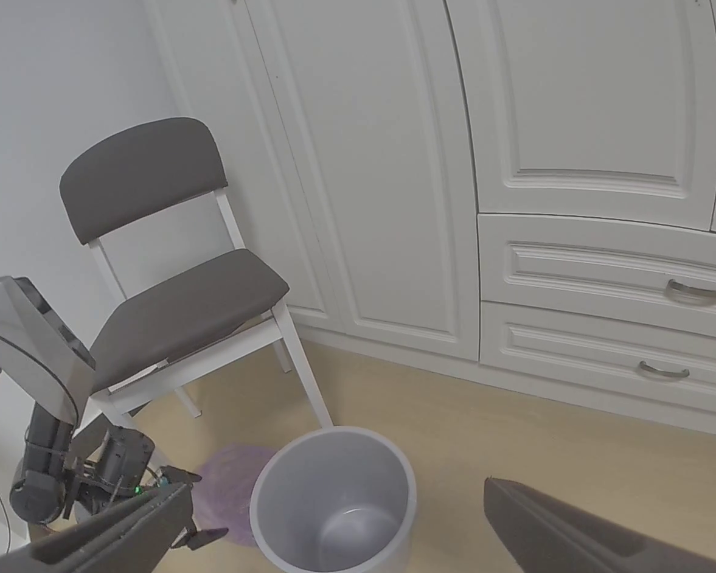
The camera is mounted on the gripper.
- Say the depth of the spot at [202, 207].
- Looks like 111.1 cm.
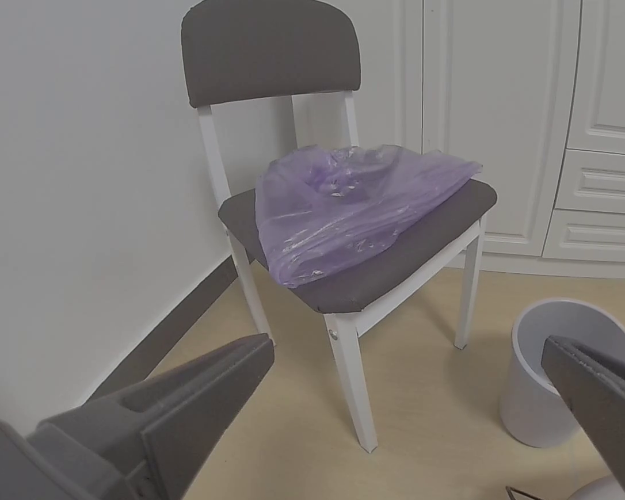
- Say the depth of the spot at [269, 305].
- Looks like 94.5 cm.
